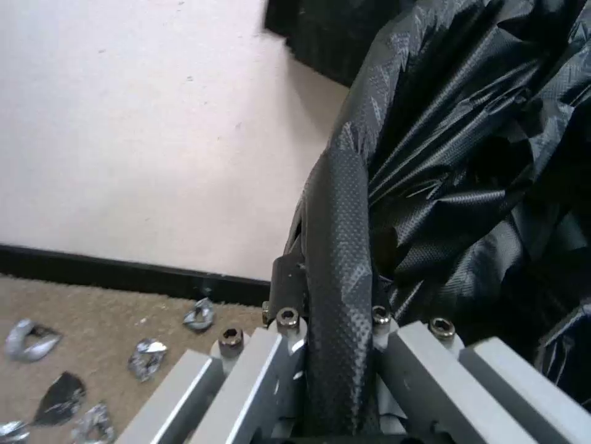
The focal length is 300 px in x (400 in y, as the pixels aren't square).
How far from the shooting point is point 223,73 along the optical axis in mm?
422

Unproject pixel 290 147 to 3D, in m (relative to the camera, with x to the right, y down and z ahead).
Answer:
(-0.008, -0.094, 0.494)

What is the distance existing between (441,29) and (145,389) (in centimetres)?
52.2

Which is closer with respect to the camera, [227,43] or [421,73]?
[421,73]

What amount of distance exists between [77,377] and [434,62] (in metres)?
0.554

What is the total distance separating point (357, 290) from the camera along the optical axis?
104 millimetres

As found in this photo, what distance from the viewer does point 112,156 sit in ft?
1.471

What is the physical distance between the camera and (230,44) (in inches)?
15.99

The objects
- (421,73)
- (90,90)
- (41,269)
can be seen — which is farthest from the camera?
(41,269)

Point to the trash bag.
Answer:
(468, 153)

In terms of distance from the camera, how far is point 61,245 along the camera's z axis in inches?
19.67

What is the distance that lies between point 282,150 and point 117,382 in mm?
379

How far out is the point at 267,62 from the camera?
0.425 m

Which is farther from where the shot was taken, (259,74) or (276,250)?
(276,250)

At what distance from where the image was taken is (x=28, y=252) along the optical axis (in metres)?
0.488

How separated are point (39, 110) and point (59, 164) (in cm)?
6.2

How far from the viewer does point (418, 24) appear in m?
0.158

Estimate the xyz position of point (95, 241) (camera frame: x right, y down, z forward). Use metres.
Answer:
(-0.343, 0.022, 0.510)
